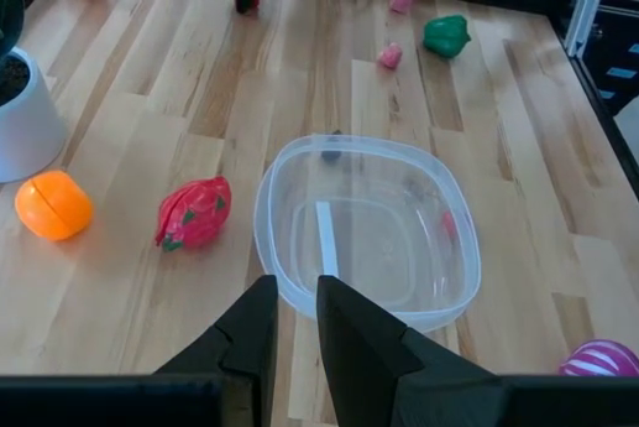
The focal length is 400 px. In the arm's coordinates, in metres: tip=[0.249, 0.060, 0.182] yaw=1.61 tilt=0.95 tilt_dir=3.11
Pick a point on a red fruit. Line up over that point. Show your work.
Red fruit: at (194, 209)
Where the gripper would land: (255, 418)
Gap right in the image ≈ -0.051 m
Gap up in the image ≈ 0.135 m
Image right, in the arm's axes = (cos(yaw), sin(yaw)) = (cos(1.61), sin(1.61)) = (-0.039, 0.999)
Image up, in the arm's axes = (-sin(yaw), cos(yaw)) = (-0.999, -0.039)
Move = gap right × image right + gap up × image up = -0.051 × (-0.039, 0.999) + 0.135 × (-0.999, -0.039) = (-0.133, -0.056) m
Target = tip + move = (0.249, 0.060) + (-0.133, -0.056) = (0.116, 0.004) m
Length of the move = √((-0.133)² + (-0.056)²) = 0.144 m
Lined up already (within 0.02 m)? 0.144 ≥ 0.02, so no
